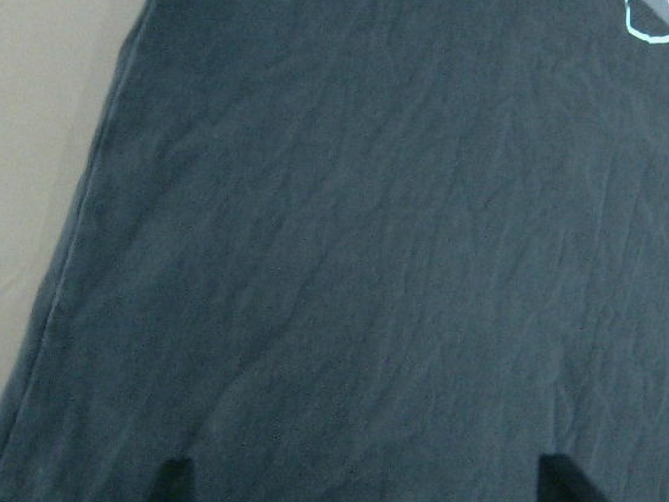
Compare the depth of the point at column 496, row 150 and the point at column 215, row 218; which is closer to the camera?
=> The point at column 215, row 218
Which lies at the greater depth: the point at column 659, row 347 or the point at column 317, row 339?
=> The point at column 659, row 347
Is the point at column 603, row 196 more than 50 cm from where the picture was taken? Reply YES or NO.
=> NO
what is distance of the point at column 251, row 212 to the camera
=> Approx. 22.6 cm
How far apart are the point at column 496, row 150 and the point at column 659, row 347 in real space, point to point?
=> Approx. 15.7 cm
